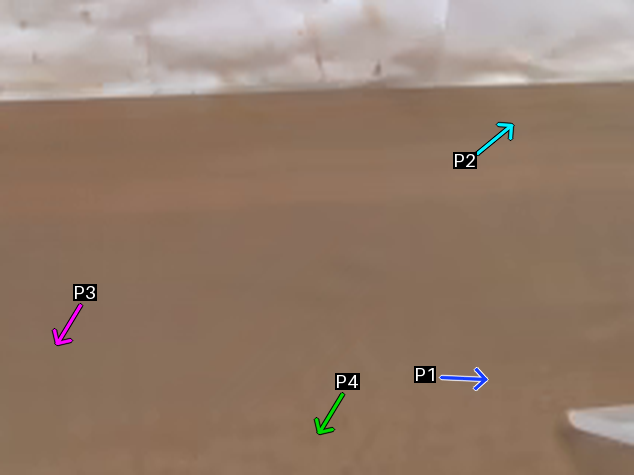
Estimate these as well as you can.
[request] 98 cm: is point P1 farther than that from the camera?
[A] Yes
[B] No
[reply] B
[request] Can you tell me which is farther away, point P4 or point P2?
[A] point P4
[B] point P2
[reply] B
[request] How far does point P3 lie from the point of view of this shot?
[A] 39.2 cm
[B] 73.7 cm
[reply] A
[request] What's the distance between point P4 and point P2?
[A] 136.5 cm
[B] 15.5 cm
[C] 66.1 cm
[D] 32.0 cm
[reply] D
